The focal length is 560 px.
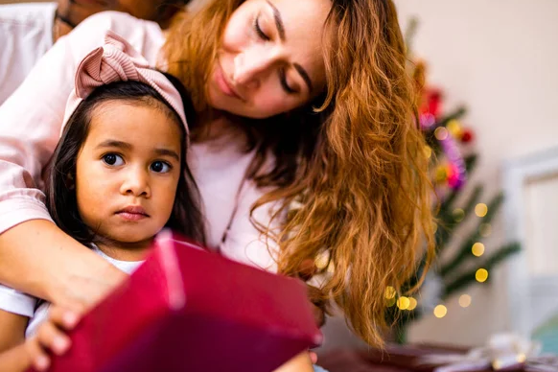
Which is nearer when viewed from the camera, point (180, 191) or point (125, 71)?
point (125, 71)

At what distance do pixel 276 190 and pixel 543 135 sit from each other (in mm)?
1619

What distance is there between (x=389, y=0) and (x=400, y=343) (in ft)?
4.26

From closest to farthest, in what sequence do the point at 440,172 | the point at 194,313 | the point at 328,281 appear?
the point at 194,313, the point at 328,281, the point at 440,172

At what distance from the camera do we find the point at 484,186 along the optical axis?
2473mm

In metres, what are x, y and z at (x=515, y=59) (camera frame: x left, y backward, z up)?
(-1.02, -2.44, 0.54)

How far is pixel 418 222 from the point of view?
1.07m

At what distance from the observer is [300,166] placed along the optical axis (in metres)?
1.20

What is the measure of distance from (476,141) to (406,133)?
1.60m

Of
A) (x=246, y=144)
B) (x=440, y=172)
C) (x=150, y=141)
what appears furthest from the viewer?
(x=440, y=172)

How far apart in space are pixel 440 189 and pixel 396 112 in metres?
1.21

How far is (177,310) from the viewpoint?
368mm

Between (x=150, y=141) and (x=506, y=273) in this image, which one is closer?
(x=150, y=141)

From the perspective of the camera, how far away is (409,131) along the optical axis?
1053 millimetres

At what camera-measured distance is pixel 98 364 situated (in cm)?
40

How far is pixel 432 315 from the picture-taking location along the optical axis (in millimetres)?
2460

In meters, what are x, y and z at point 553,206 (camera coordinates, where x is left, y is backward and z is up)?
(-1.08, -2.22, -0.08)

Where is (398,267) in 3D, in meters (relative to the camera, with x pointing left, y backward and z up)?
(-0.21, -1.01, -0.15)

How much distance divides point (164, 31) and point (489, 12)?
69.6 inches

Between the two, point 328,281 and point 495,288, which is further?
point 495,288

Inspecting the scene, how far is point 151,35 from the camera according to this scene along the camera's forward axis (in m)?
1.15

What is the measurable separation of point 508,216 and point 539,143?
1.07 ft

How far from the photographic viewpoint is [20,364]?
570mm
